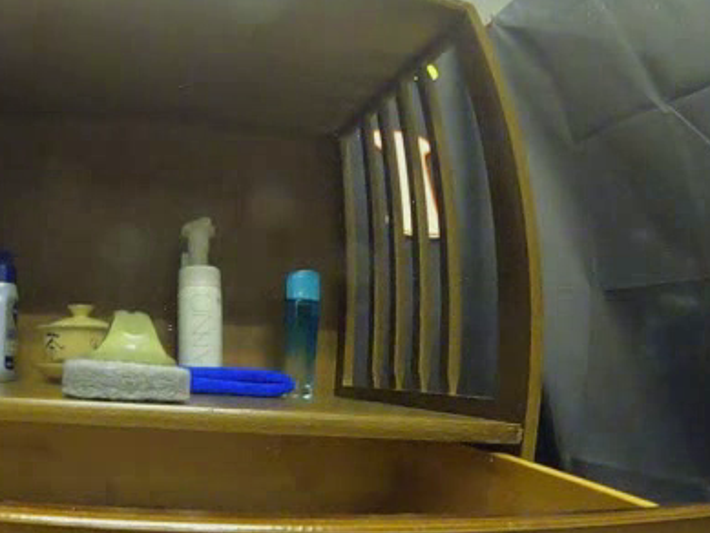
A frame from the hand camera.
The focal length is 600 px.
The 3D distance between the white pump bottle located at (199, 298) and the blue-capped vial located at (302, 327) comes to 10.6 cm.
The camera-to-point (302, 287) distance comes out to 60.1 cm.
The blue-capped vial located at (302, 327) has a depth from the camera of 59.8 cm.
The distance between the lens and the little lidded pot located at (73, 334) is 47.8 cm.
